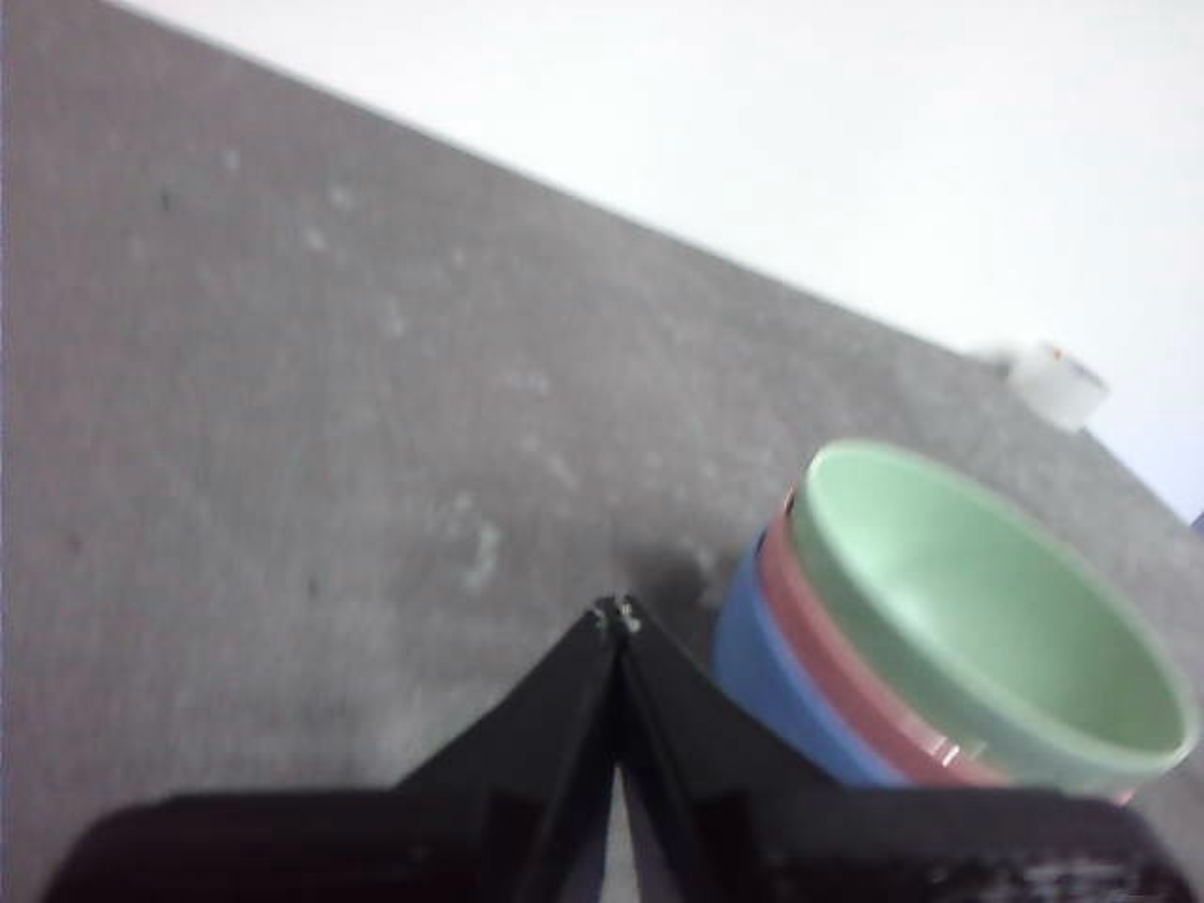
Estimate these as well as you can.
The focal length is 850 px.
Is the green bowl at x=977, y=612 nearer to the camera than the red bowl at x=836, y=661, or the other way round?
the red bowl
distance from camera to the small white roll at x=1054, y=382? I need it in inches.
41.4 inches
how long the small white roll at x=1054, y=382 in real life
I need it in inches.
4.7 inches
